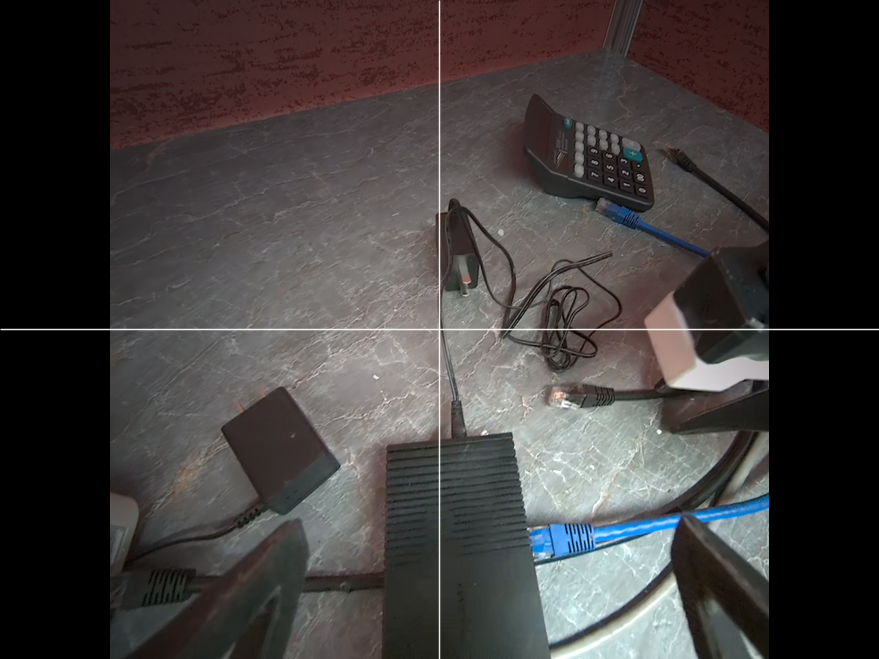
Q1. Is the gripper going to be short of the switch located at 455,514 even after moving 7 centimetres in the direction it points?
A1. no

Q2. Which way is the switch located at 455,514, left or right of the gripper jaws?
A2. Left, no doubt.

